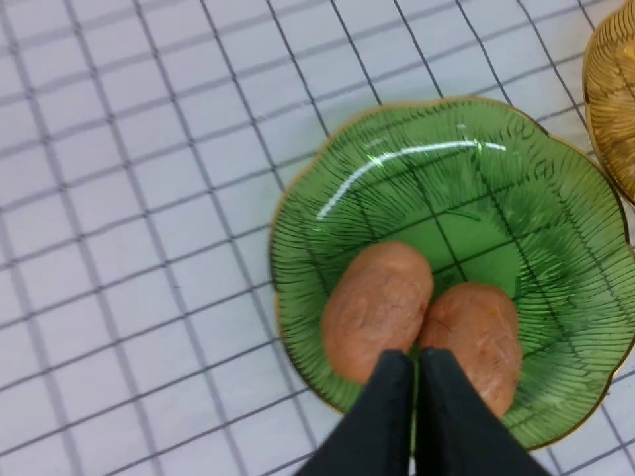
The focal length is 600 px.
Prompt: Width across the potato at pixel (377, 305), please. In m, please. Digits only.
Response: 0.059

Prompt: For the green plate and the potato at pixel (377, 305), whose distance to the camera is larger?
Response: green plate

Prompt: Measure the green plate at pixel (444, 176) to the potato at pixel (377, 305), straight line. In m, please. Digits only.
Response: 0.135

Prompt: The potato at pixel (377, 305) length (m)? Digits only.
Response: 0.090

